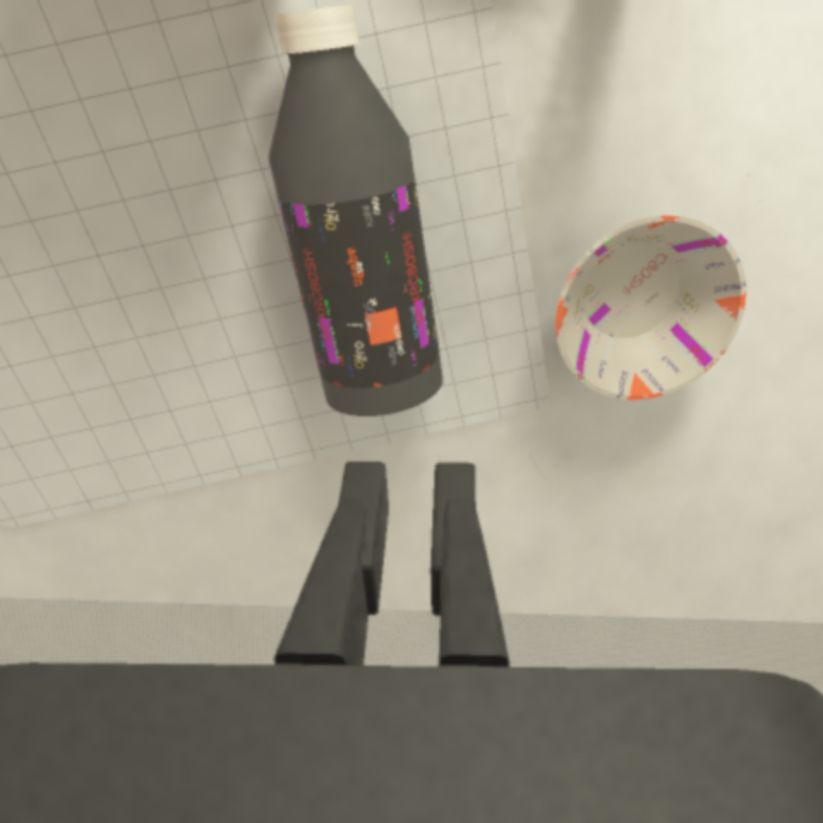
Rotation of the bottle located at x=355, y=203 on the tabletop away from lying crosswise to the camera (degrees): 82 degrees
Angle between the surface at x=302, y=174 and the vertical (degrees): 61 degrees
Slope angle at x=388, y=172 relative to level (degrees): 40 degrees
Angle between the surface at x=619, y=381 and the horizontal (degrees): 62 degrees
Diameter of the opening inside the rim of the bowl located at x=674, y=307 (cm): 8.8 cm
